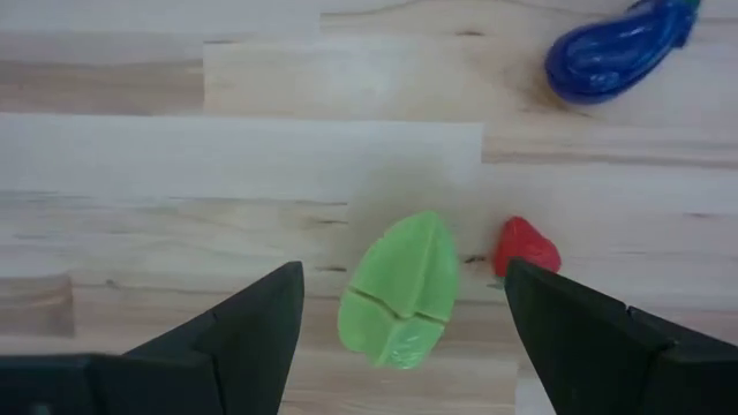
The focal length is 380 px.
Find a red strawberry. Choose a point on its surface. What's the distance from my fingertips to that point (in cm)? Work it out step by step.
Where the fingertips would meet: at (407, 274), depth ≈ 10.9 cm
Red strawberry: at (524, 243), depth ≈ 17.9 cm
Forward = object depth - fingertip depth = 17.9 - 10.9 = 7.0 cm
Right of the fingertips ≈ 6.3 cm
Down from the fingertips ≈ -0.2 cm
Total distance = √(forward² + right² + down²) = √(7.0² + 6.3² + (-0.2)²) = 9.4 cm
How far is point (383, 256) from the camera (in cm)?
17.3
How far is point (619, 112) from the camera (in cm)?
18.9
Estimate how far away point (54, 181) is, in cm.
20.8
